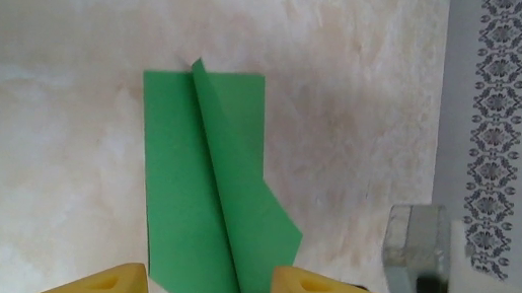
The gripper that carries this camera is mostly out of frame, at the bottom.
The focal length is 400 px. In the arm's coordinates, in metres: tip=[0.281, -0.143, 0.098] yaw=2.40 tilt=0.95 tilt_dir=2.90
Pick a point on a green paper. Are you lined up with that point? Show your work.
Green paper: at (193, 197)
Going straight down, the gripper lands at: (31, 222)
Error right in the picture ≈ 0.088 m
Error up in the picture ≈ -0.003 m
Picture right, in the arm's axes = (cos(yaw), sin(yaw)) = (cos(2.40), sin(2.40)) = (-0.737, 0.675)
Picture up, in the arm's axes = (-sin(yaw), cos(yaw)) = (-0.675, -0.737)
Move = error right * picture right + error up * picture up = 0.088 * (-0.737, 0.675) + (-0.003) * (-0.675, -0.737) = (-0.063, 0.062) m
Goal = tip + move = (0.281, -0.143) + (-0.063, 0.062) = (0.218, -0.081) m
Distance to move = sqrt((-0.063)^2 + 0.062^2) = 0.088 m
Lined up (within 0.02 m)? 0.088 >= 0.02, so no
